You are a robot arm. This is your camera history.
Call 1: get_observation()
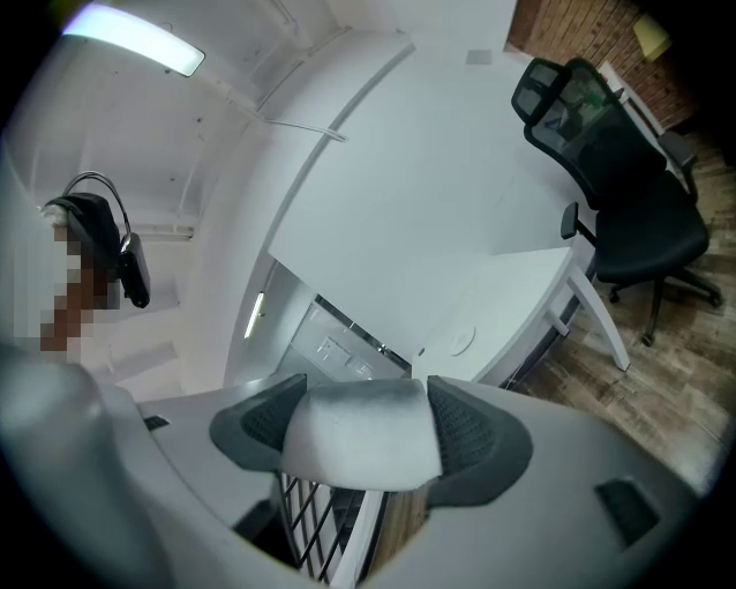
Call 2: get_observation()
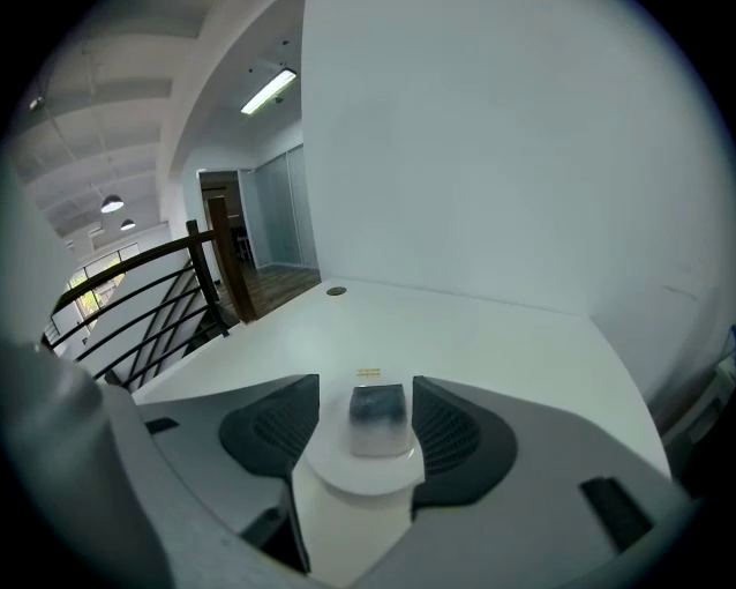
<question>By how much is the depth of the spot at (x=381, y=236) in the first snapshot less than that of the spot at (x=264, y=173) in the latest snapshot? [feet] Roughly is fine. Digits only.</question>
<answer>8</answer>
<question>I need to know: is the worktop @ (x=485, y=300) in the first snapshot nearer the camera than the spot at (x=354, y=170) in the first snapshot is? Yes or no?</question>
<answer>Yes</answer>
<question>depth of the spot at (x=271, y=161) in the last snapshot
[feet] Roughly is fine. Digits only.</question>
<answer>10</answer>
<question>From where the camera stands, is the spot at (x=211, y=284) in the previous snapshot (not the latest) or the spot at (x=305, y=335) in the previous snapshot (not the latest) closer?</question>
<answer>spot at (x=211, y=284) in the previous snapshot (not the latest)</answer>
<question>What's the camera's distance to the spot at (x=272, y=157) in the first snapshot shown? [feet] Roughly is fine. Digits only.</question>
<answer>4</answer>
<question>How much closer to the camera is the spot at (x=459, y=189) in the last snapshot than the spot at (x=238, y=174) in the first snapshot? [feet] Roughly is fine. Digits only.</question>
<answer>3</answer>
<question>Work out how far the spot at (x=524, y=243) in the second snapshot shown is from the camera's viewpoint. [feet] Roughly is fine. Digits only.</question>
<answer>1</answer>
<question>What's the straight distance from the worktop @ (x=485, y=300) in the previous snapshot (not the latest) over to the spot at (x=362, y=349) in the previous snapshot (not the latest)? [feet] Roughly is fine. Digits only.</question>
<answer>11</answer>
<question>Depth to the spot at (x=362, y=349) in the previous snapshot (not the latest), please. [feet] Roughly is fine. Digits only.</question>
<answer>13</answer>
